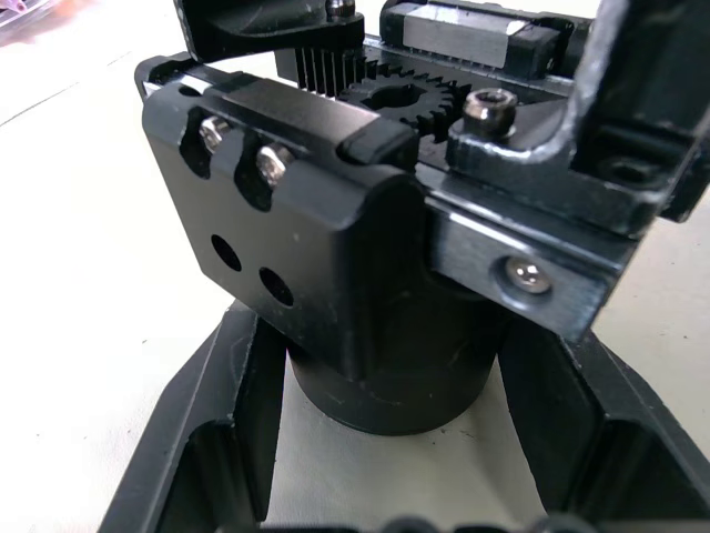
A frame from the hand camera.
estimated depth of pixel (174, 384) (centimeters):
6
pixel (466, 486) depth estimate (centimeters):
8
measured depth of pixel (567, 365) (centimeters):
6
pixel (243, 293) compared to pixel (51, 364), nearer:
pixel (243, 293)
